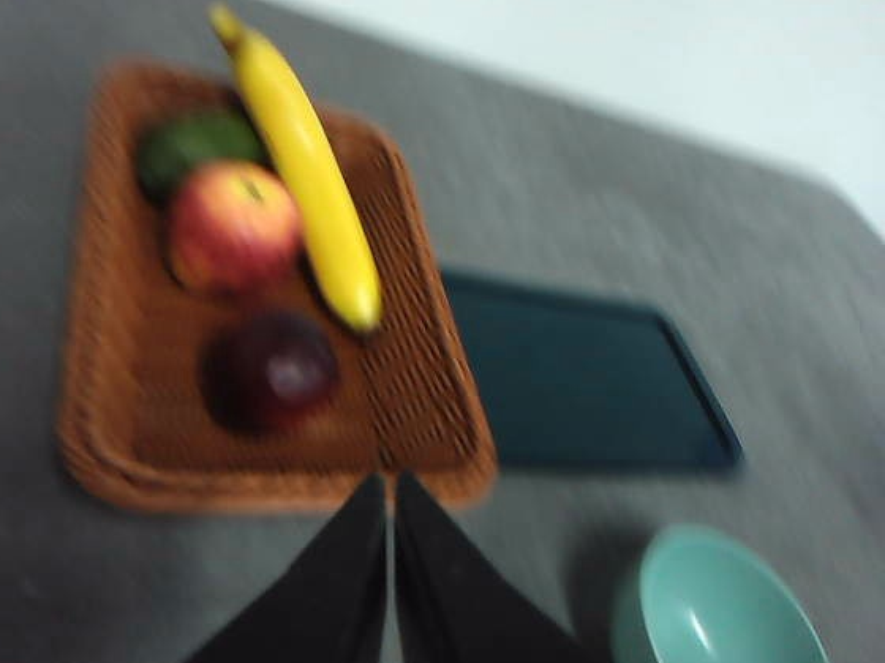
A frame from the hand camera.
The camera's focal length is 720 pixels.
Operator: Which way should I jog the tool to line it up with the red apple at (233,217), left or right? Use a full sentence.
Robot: Compared with the jaws, the red apple at (233,217) is off to the left.
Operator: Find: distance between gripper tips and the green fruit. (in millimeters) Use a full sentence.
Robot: The green fruit is located 327 millimeters from the end effector's fingertips.
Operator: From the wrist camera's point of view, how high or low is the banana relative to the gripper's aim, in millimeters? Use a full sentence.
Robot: In the tool frame, the up-or-down offset from the tool line to the banana is 38 millimeters up.
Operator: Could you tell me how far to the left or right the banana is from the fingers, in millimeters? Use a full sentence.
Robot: In the left-right direction, the banana is displaced from the claw by 65 millimeters left.
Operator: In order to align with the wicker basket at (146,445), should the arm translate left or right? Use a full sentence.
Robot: With the gripper as reference, the wicker basket sits to the left.
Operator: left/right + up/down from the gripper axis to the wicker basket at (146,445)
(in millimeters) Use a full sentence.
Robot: The in-plane displacement from the gripper axis to the wicker basket at (146,445) amounts to 114 millimeters left and 99 millimeters down.
